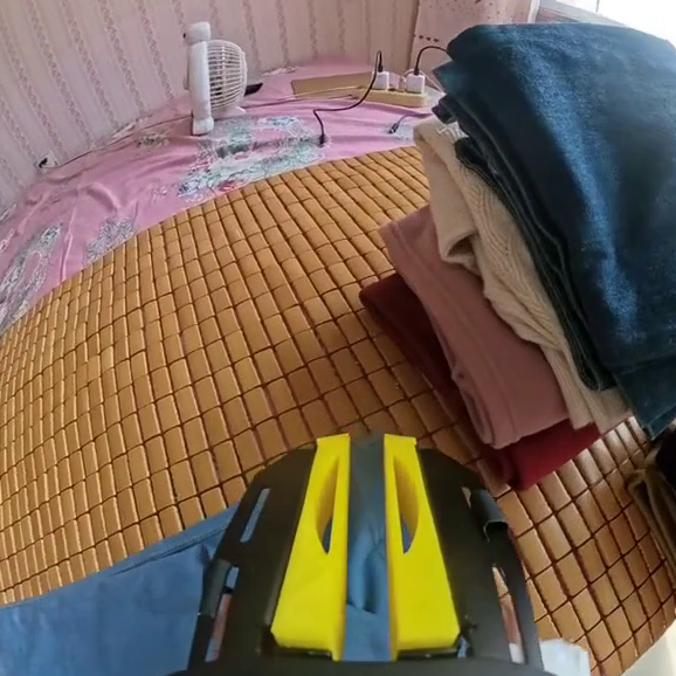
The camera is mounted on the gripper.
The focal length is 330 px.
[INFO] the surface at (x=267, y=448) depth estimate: 28 cm
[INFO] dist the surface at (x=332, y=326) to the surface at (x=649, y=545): 41 cm
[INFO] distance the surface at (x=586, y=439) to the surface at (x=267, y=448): 28 cm
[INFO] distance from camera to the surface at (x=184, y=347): 37 cm
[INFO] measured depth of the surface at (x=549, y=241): 17 cm
